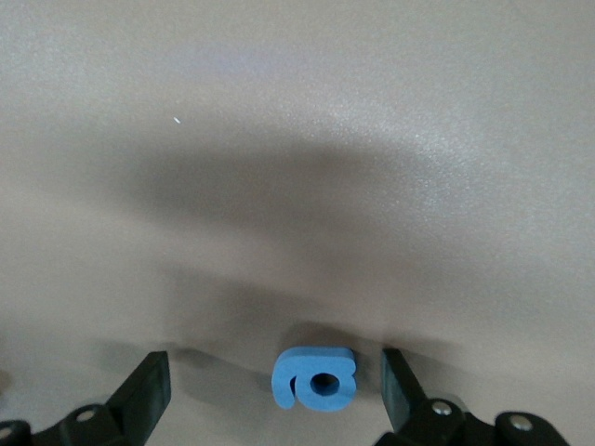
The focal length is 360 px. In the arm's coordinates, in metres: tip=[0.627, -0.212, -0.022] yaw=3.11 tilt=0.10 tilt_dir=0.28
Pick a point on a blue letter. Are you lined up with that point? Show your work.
Blue letter: pixel (314, 378)
Going straight down, the gripper lands at: (276, 355)
Gap right in the image: about 0.019 m
Gap up in the image: about -0.001 m
Image right, in the arm's axes = (cos(yaw), sin(yaw)) = (cos(3.11), sin(3.11)) = (-1.000, 0.032)
Image up, in the arm's axes = (-sin(yaw), cos(yaw)) = (-0.032, -1.000)
Move = gap right * image right + gap up * image up = 0.019 * (-1.000, 0.032) + (-0.001) * (-0.032, -1.000) = (-0.019, 0.002) m
Target = tip + move = (0.627, -0.212) + (-0.019, 0.002) = (0.608, -0.210) m
Distance to move = sqrt((-0.019)^2 + 0.002^2) = 0.019 m
Lined up (within 0.02 m)? 0.019 < 0.02, so yes
